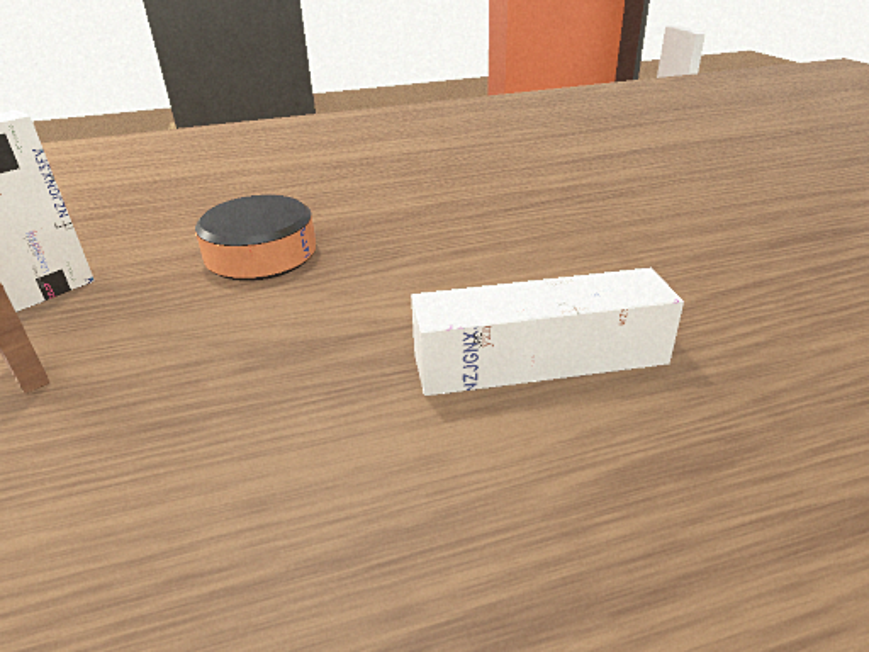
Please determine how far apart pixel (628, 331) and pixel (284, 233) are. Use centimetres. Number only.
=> 25
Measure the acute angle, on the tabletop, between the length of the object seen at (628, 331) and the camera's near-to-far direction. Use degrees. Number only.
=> 82
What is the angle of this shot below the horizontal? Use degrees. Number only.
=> 34
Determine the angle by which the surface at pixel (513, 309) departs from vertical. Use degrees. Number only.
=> 90
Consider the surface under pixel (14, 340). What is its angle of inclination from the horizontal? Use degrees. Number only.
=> 90
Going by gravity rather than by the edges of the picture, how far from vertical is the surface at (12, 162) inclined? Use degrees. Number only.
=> 0
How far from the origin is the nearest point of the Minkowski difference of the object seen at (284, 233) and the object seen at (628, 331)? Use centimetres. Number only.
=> 14
